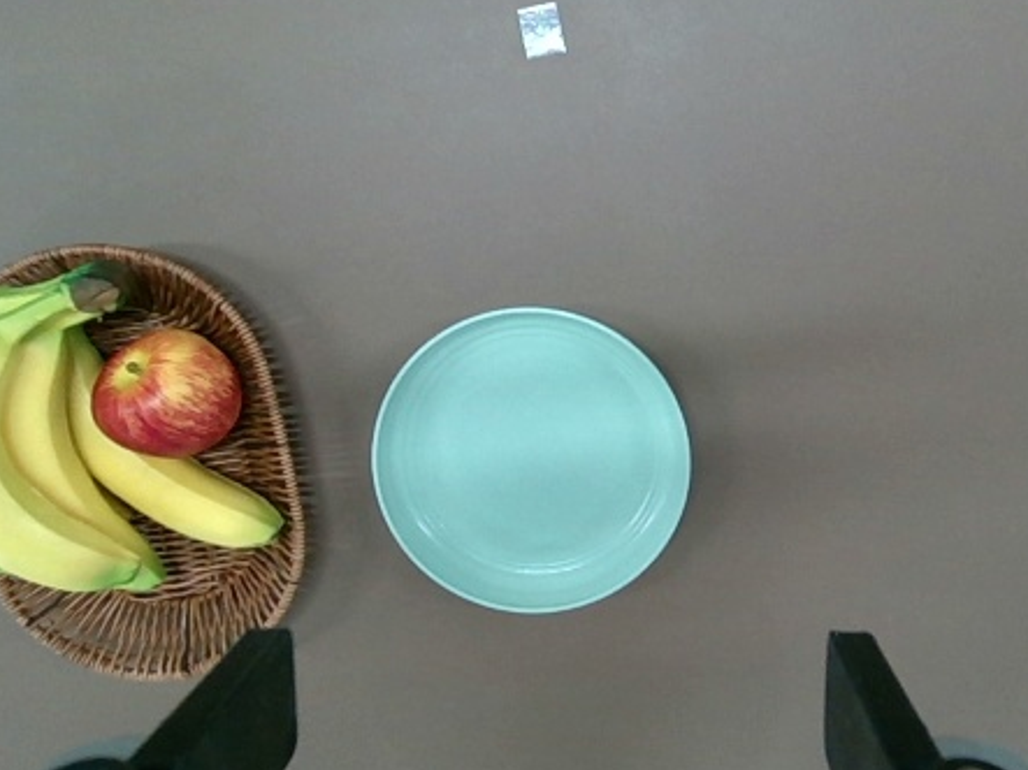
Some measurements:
Operator: Not the length, the width: how wide is the plate at (x=532, y=439) (centimetres)? Roughly is fine.
Robot: 20
Operator: Can you tell me which is farther away, the plate at (x=532, y=439) or the red apple?
Robot: plate
Operator: If you measured straight from the plate at (x=532, y=439) to the red apple at (x=165, y=395) with a ruler, what would you get (centimetres)? Roughly is fine.
Robot: 22
Operator: Along the viewing direction, how far away is the brown wicker basket (centimetres)? Roughly is fine.
Robot: 59
